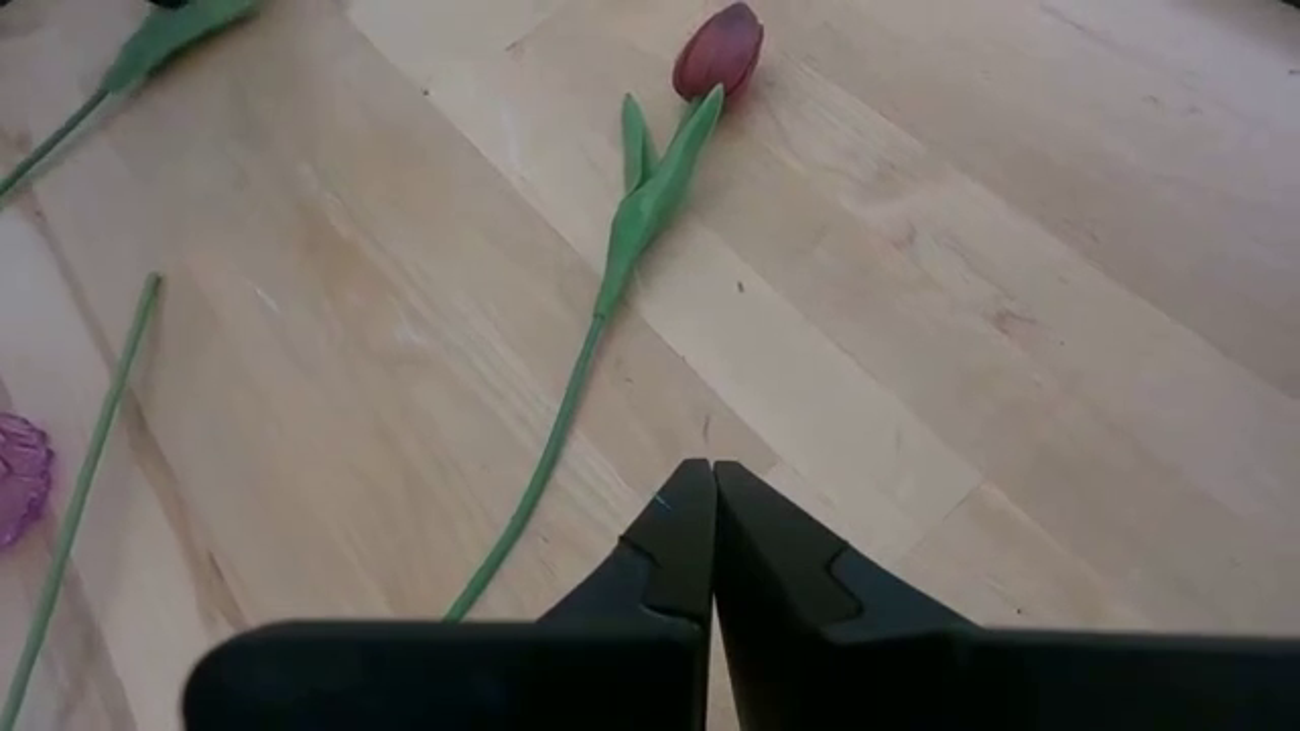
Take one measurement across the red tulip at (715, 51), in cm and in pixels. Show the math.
Real size: about 3.0 cm
Edge pixels: (693, 35), (749, 76)
Size in pixels = sqrt((749 - 693)^2 + (76 - 35)^2) = 69 px
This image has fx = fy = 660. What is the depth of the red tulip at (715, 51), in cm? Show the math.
Distance from the camera = focal length * real size / size in pixels = 660 * 3.0 / 69 = 28.7 cm
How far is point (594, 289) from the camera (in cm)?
27.3
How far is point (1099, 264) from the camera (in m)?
0.25
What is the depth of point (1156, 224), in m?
0.25
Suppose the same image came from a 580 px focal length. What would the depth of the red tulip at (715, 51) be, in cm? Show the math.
Distance from the camera = focal length * real size / size in pixels = 580 * 3.0 / 69 = 25.2 cm
